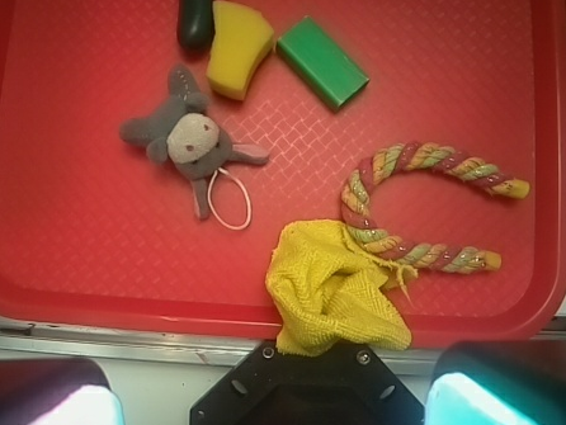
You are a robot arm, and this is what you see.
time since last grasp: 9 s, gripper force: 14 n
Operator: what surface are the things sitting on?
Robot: a red textured plastic tray
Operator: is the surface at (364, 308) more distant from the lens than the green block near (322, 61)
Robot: No
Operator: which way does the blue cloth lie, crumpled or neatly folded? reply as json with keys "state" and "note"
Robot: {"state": "crumpled", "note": "the cloth is yellow, not blue"}
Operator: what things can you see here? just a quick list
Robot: plush animal, twisted rope, cloth, sponge-like block, green box-like block, dark green object, tray, gripper
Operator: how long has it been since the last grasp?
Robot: it's been 9 s since the last grasp.
